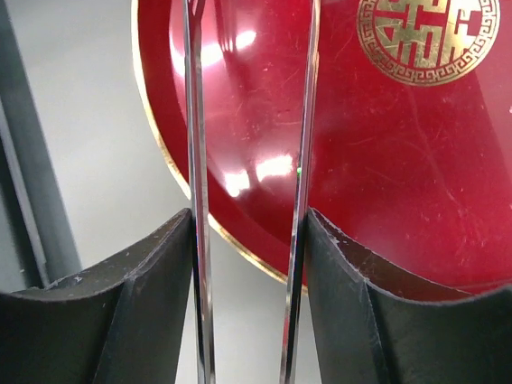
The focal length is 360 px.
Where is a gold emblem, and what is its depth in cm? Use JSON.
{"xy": [429, 14], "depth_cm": 18.1}
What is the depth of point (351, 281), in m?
0.079
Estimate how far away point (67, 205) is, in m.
0.218
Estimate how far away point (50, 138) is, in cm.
22.0
